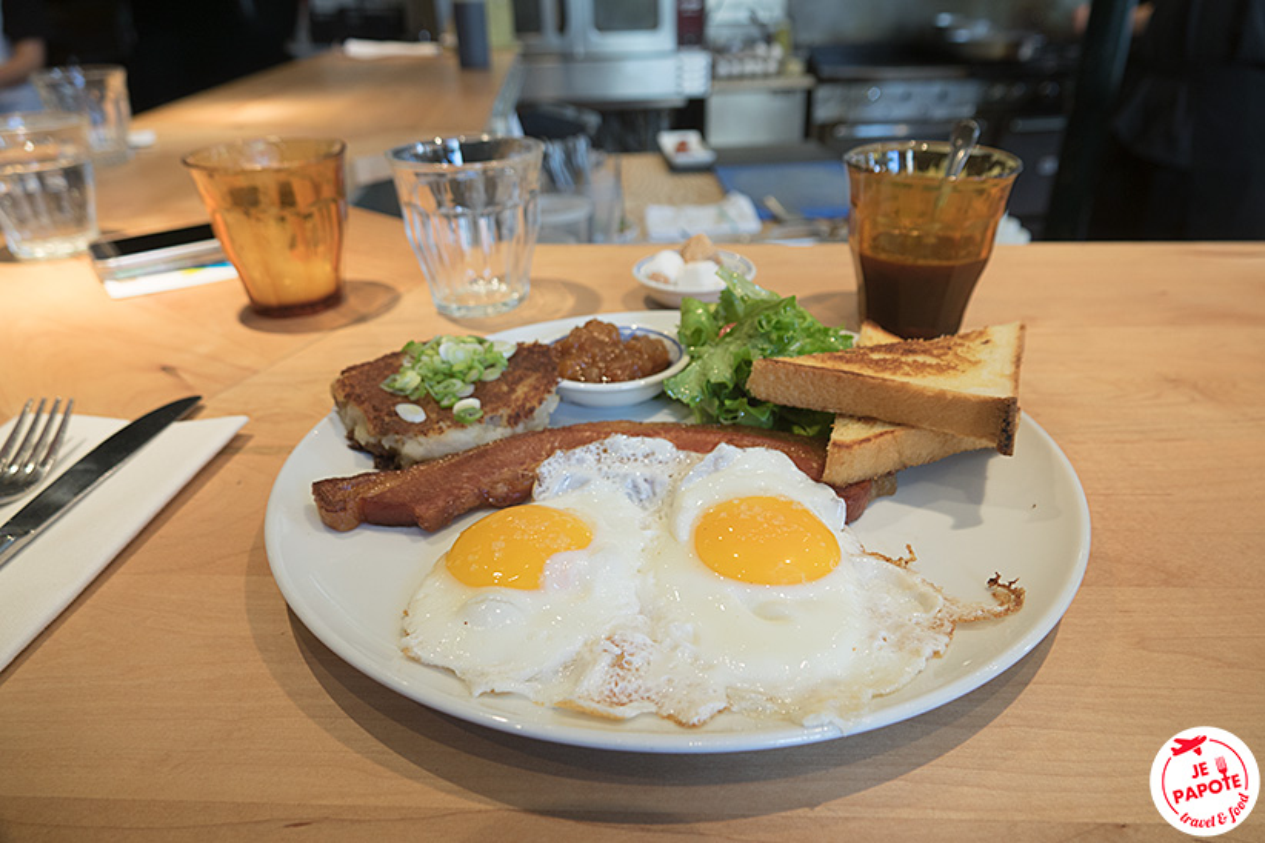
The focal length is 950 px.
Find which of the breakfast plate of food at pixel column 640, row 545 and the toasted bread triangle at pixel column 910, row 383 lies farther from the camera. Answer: toasted bread triangle
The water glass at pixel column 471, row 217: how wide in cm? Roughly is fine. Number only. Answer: 8
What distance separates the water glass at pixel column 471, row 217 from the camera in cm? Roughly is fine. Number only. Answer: 52
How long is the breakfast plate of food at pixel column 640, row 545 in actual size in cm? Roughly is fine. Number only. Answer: 27
